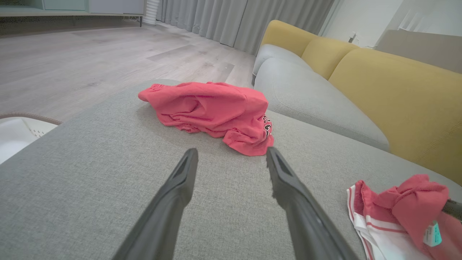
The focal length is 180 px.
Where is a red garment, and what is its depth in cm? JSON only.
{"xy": [215, 108], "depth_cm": 27.2}
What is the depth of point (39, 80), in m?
0.879
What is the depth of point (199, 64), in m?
1.909
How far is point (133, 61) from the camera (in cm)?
141.9
